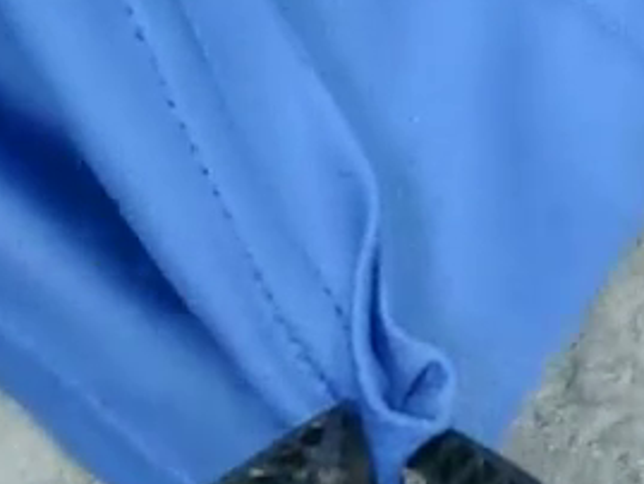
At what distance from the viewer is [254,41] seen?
0.536 feet

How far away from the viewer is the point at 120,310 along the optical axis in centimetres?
16.6

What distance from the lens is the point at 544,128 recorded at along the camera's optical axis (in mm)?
177

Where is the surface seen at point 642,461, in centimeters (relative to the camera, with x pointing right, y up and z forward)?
(6.1, -4.2, 19.9)

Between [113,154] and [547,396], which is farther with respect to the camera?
[547,396]

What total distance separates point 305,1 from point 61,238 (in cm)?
5.1

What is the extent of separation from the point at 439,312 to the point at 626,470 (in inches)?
2.22

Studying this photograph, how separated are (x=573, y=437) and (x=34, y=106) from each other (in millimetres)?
108

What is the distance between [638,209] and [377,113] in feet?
0.160

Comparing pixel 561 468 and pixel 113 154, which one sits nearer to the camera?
pixel 113 154

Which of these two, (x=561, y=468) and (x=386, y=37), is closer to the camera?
(x=386, y=37)

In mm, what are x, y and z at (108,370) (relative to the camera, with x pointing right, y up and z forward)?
(-32, -19, 168)

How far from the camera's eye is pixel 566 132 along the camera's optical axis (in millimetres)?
177

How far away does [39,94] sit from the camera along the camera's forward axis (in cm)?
16.3

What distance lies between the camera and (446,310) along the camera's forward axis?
0.568 ft

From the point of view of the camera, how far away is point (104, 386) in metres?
0.169

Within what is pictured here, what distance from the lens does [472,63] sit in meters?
0.175

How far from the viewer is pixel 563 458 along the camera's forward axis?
19.6 centimetres

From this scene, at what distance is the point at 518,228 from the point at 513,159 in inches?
0.45

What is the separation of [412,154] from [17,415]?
0.242ft

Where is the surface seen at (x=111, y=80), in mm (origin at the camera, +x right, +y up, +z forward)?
(-29, 22, 158)
